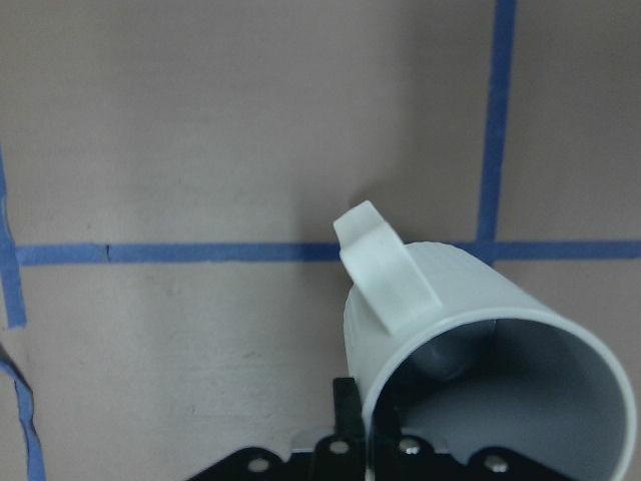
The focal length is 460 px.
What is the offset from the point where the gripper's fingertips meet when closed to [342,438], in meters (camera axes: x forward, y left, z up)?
(-0.043, 0.008, 0.008)

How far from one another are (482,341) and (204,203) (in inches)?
6.15

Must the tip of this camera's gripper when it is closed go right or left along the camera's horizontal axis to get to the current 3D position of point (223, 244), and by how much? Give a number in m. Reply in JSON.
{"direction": "left", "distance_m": 0.065}

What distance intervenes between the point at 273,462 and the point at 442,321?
5.7 cm

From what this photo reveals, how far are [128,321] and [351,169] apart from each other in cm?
14.5

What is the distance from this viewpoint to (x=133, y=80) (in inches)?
8.94

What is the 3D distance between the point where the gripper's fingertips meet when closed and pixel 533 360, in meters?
0.08

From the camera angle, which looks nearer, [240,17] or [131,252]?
[240,17]

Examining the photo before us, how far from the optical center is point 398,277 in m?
0.14

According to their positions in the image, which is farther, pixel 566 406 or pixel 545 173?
pixel 545 173

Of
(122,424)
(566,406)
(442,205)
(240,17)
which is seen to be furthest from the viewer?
(122,424)

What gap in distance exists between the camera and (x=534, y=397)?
0.600ft

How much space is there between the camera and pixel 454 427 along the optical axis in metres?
0.20

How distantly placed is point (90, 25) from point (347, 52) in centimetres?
12.4

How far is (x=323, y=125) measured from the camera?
0.23 meters

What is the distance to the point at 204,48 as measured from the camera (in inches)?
8.85

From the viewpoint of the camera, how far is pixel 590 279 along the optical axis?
254mm

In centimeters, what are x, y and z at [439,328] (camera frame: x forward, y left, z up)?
(12.9, -3.2, -2.5)

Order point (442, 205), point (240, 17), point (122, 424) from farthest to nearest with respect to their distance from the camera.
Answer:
point (122, 424) > point (442, 205) > point (240, 17)

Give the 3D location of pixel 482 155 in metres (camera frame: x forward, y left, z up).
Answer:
(0.238, -0.081, 0.043)

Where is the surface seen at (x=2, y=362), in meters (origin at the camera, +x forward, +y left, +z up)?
(0.253, 0.177, -0.067)

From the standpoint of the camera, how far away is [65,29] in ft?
0.73

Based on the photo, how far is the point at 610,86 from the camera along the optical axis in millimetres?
233

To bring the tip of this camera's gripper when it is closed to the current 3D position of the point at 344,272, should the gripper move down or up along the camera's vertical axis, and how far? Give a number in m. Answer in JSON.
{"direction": "up", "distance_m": 0.041}

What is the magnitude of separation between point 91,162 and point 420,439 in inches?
8.07

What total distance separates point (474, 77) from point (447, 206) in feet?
0.21
